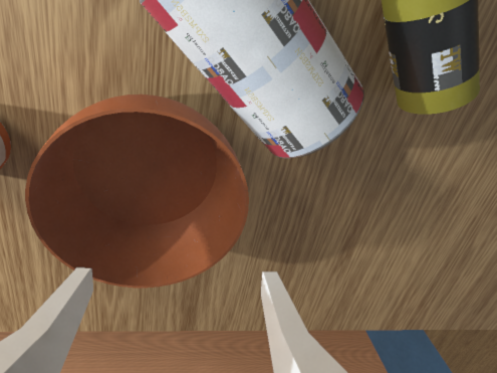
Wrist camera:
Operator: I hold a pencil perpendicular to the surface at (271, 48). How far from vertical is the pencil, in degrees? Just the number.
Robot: 4
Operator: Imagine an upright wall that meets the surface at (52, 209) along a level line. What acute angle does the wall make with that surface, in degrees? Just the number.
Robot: 9
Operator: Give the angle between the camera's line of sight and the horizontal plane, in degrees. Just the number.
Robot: 55
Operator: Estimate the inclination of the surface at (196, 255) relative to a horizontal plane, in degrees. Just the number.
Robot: 85
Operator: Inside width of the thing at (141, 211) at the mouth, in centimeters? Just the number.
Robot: 12.7
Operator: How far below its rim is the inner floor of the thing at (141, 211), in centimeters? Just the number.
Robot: 5.1
